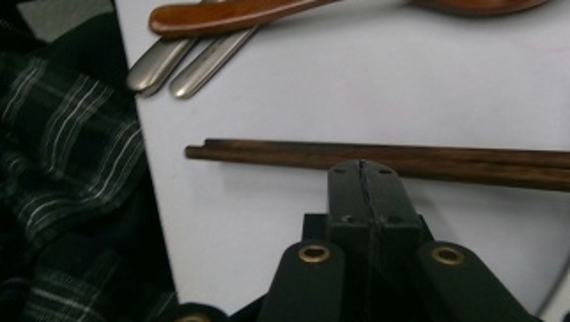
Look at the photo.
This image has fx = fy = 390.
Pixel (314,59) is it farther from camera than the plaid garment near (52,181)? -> no
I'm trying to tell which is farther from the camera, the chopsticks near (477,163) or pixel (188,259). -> pixel (188,259)
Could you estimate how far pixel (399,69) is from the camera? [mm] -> 147 mm
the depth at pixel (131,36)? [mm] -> 196 mm
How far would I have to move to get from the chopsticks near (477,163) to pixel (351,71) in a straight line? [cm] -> 6.6 cm
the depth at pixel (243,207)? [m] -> 0.135 m
